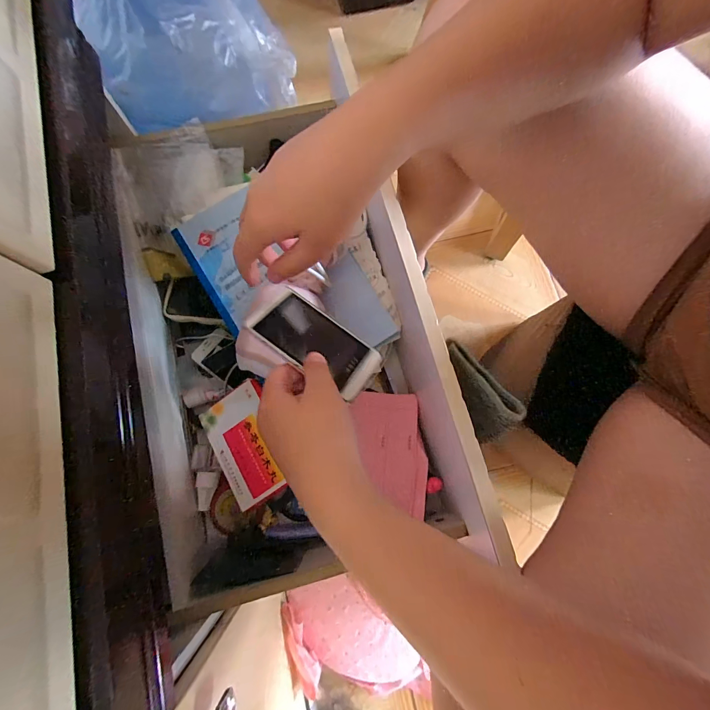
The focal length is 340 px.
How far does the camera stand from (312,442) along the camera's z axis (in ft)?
0.77

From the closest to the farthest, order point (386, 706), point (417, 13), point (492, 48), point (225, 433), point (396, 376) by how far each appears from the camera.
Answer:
1. point (492, 48)
2. point (225, 433)
3. point (396, 376)
4. point (386, 706)
5. point (417, 13)

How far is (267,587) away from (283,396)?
0.706 ft

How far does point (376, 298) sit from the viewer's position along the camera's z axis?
0.42 meters

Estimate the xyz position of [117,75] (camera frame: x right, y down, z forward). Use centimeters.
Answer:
(-28.1, -33.0, 40.6)

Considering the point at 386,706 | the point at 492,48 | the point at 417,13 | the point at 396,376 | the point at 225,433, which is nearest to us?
the point at 492,48

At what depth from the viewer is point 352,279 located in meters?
0.42

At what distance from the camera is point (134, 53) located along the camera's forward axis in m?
0.39

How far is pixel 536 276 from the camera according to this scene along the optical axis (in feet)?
2.38

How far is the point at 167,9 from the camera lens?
0.38 metres

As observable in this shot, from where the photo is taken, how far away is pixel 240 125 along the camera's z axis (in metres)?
0.43

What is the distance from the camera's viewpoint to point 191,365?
453 millimetres

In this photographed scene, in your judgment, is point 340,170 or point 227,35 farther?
point 227,35

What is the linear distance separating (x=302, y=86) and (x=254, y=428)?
0.82 metres

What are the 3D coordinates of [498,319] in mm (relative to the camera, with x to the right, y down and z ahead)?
(301, -74, 722)

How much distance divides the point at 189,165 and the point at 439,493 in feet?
1.63

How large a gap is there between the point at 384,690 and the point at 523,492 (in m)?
0.41

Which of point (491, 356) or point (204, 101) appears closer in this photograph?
point (204, 101)

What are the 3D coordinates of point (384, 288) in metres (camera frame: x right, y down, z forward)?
(0.036, -0.082, 0.418)

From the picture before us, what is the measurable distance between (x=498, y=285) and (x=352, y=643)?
0.70m

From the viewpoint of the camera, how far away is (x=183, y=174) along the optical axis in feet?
1.40

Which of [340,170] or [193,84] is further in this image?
[193,84]

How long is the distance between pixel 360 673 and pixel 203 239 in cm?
68.7
